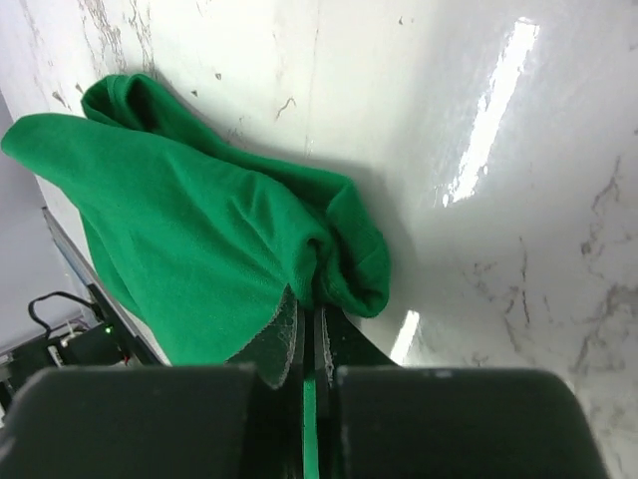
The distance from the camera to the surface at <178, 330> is 8.0 in.
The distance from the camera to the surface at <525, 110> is 3.2 in.
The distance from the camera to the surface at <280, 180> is 5.7 in.
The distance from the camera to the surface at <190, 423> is 1.2 in.
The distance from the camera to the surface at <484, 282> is 4.1 in.
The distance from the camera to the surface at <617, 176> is 2.9 in.
